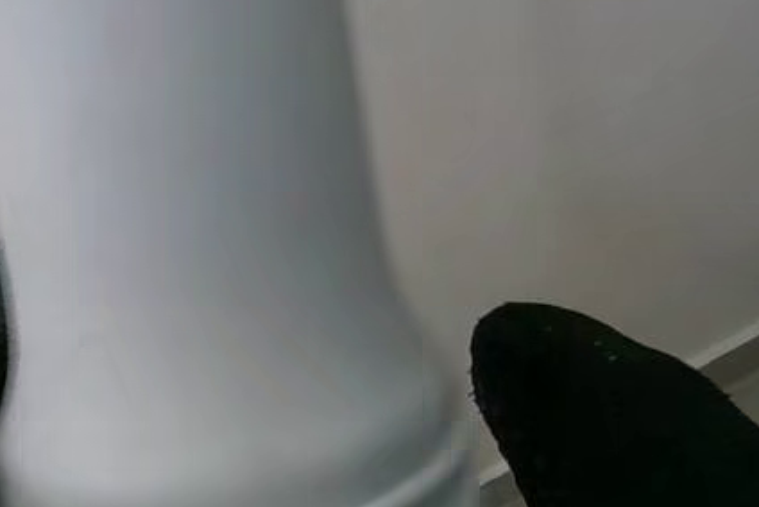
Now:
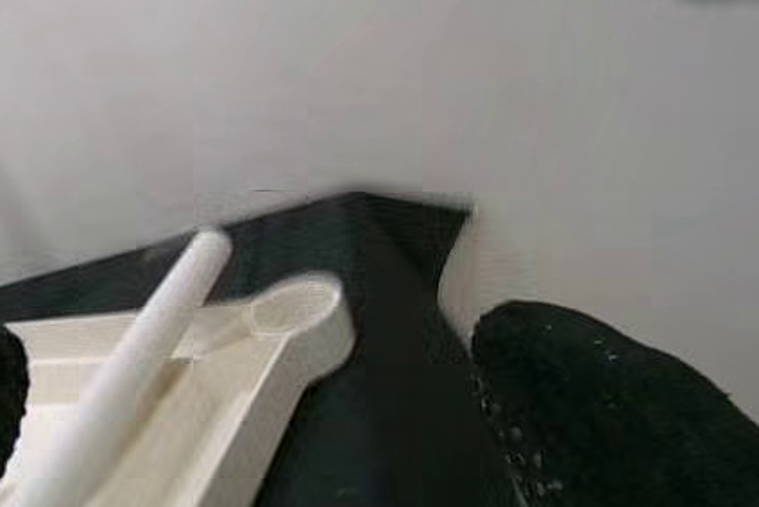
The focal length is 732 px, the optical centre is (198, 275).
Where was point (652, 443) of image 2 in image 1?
on the gripper
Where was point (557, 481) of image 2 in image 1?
on the gripper
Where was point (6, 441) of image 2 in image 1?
on the gripper
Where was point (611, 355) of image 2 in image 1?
on the gripper
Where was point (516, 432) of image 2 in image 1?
on the gripper
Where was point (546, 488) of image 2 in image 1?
on the gripper
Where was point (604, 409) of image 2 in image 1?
on the gripper
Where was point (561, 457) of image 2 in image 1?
on the gripper
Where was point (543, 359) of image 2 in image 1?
on the gripper
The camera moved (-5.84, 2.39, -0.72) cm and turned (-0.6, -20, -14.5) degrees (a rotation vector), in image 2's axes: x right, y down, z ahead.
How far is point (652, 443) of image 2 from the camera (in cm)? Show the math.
Same point in image 1: it moves with the camera, so can't triangulate
Depth by eye ≈ 6.9 cm
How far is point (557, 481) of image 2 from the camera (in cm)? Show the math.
Same point in image 1: it moves with the camera, so can't triangulate
Depth by eye ≈ 8.0 cm
